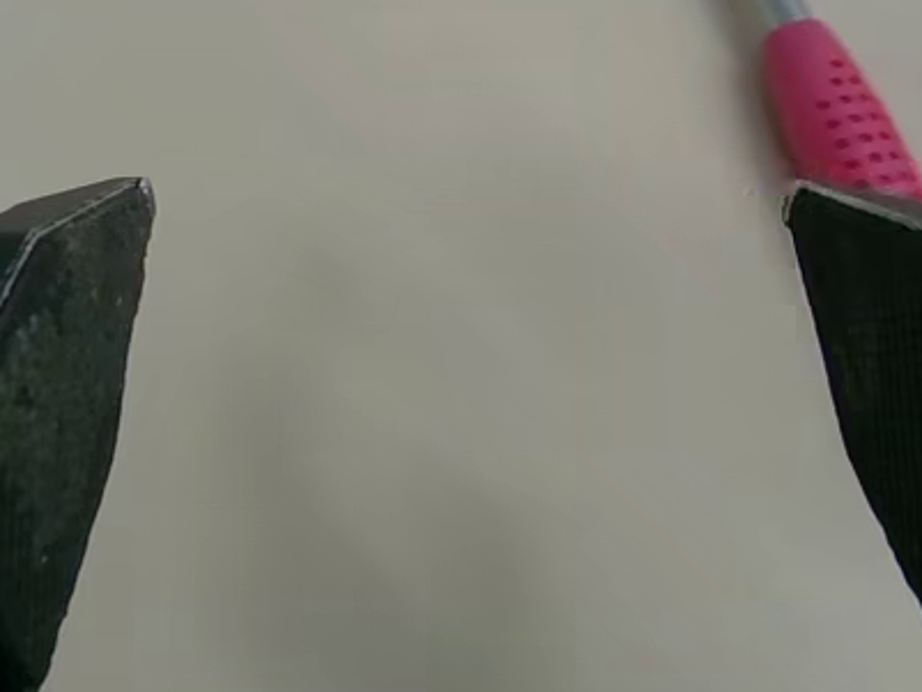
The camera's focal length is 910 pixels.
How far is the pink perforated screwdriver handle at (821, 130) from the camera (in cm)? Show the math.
Actual size ≈ 2.0 cm
Endpoints: (786, 150), (879, 99)
Size in pixels = √((879 - 786)² + (150 - 99)²) = 106 px
Distance from the camera = focal length · actual size / size in pixels = 910 · 2.0 / 106 = 17.2 cm
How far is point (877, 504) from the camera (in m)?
0.080
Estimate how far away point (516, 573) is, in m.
0.121
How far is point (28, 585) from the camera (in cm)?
6.6
